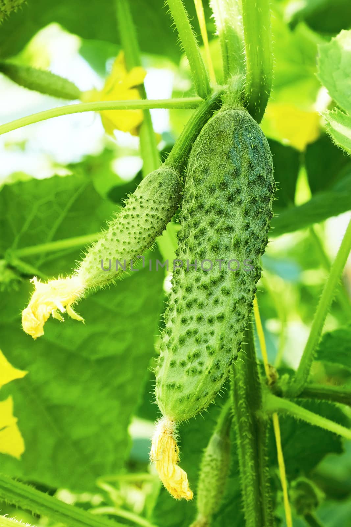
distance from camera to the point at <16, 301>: 37.6 cm
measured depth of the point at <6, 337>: 37.7 cm
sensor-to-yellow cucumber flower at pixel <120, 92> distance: 35.6 cm
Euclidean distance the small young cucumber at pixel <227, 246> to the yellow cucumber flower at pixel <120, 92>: 12.9 cm
